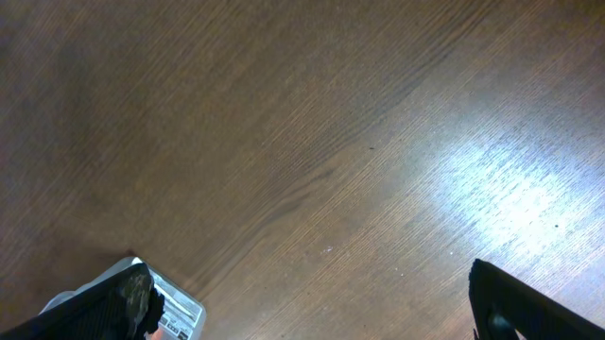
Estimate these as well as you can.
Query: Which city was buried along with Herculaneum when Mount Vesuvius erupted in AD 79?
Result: Pompeii
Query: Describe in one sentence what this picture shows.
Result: A brown wood-grain surface with a bright patch of reflected light on the right, dark gripper parts at the bottom edge, and a pale, partly hidden object in the bottom left corner.
Query: How far into the scene is the wooden table at (312, 143), counting from the camera?
Result: 31.3 cm.
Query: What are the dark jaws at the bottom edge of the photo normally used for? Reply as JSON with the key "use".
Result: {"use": "gripping and picking up objects"}
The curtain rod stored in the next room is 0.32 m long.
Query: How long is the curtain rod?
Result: 0.32 m
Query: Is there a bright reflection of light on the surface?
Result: Yes, there is.
Query: depth from camera for the surface at (143, 99)
Result: 30.4 cm.
